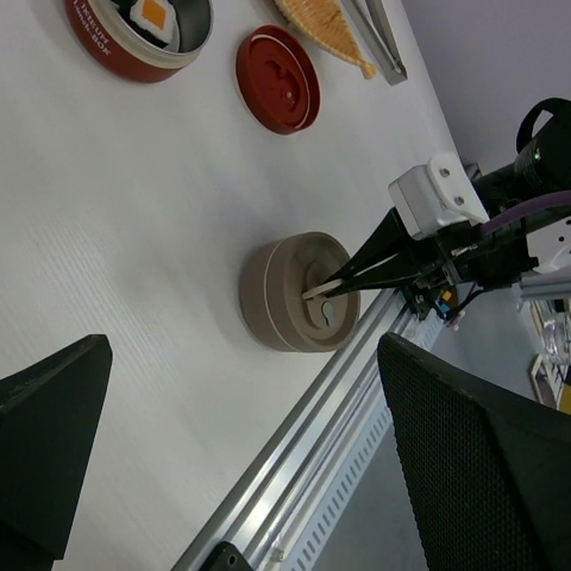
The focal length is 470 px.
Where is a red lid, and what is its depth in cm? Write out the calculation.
Pixel: (276, 74)
Endpoints: (254, 32), (302, 129)
Size in pixels = sqrt((302 - 254)^2 + (129 - 32)^2) = 108 px
True size: about 11.5 cm
Distance from the camera = focal length * true size / size in pixels = 470 * 11.5 / 108 = 50.0 cm
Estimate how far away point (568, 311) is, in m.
1.037
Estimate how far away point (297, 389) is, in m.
0.493
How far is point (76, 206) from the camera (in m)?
0.355
